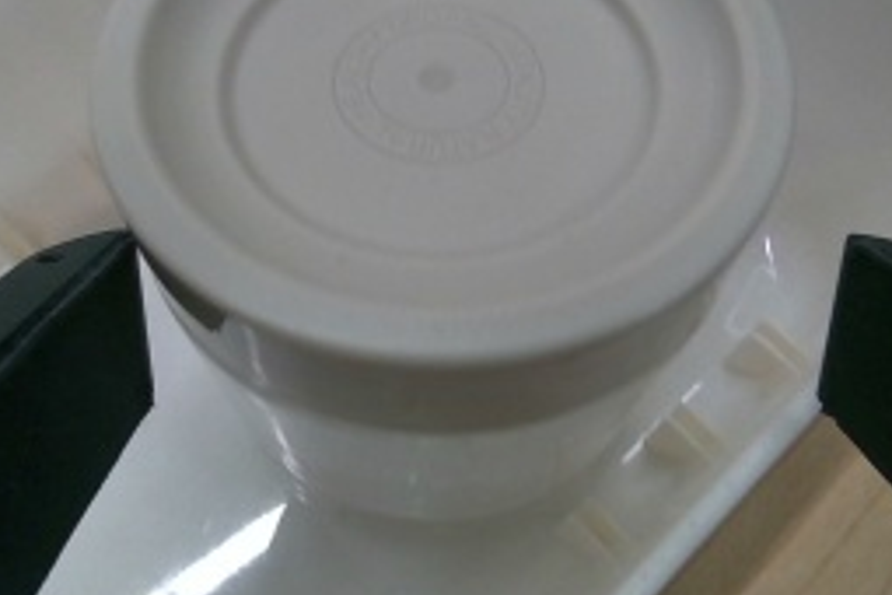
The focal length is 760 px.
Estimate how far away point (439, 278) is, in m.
0.07
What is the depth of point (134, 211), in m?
0.07
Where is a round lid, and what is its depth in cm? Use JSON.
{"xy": [442, 85], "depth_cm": 8.8}
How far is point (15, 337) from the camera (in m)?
0.07
